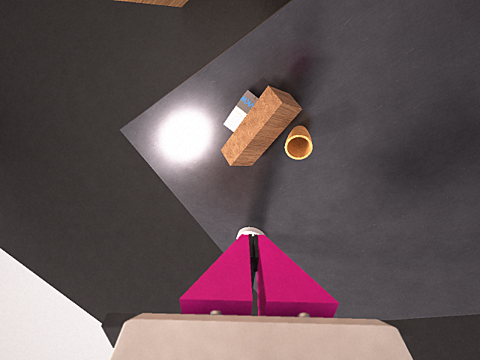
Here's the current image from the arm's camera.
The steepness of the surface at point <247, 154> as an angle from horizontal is 51 degrees.
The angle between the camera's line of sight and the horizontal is 54 degrees.
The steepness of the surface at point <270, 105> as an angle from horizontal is 39 degrees.
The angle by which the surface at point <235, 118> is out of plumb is 90 degrees.
